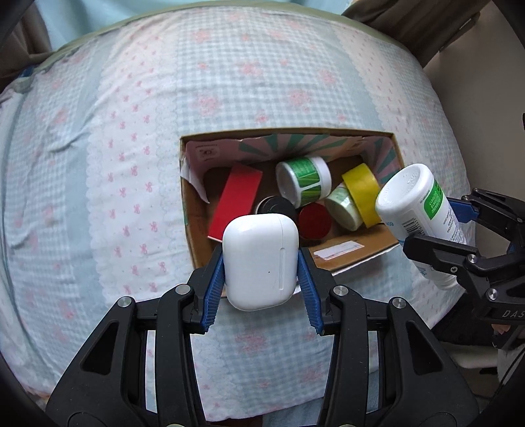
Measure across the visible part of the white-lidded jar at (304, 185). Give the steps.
True size ≈ 6.2 cm
Opposite edges: (298, 157), (309, 203)
Size in pixels = √((309 − 298)² + (203 − 157)²) = 47 px
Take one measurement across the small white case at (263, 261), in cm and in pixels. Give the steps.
True size ≈ 4.0 cm
Opposite edges: (224, 265), (297, 259)
Size in pixels = √((297 − 224)² + (265 − 259)²) = 73 px
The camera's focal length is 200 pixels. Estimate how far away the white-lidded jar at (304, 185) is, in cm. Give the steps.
Distance from the camera = focal length × true size ÷ size in pixels = 200 × 6.2 ÷ 47 = 26.4 cm
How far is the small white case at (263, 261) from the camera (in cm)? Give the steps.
Distance from the camera = focal length × true size ÷ size in pixels = 200 × 4.0 ÷ 73 = 11.0 cm
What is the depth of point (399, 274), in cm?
34.1
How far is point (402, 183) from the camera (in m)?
0.107
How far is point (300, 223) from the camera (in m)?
0.271
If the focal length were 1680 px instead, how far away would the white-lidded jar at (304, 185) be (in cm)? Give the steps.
Distance from the camera = focal length × true size ÷ size in pixels = 1680 × 6.2 ÷ 47 = 221.6 cm
